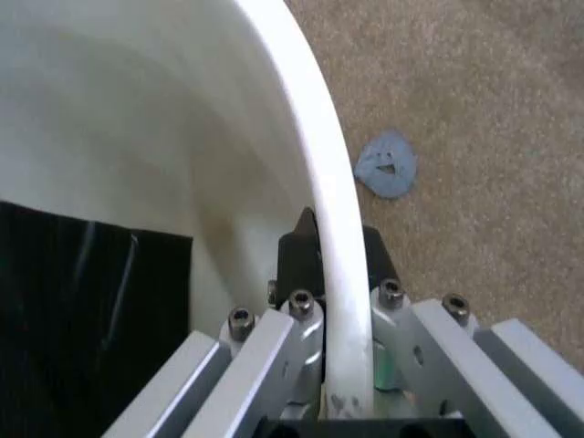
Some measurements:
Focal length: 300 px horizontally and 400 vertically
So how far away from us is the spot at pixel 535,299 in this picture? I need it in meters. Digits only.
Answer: 0.268
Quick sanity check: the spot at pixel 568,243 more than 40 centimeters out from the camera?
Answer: No
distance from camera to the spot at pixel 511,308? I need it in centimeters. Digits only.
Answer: 27.2
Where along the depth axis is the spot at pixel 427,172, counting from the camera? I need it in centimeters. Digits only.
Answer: 32.0
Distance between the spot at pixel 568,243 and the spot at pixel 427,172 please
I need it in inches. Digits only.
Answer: 5.2
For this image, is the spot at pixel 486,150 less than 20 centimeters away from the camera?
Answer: No
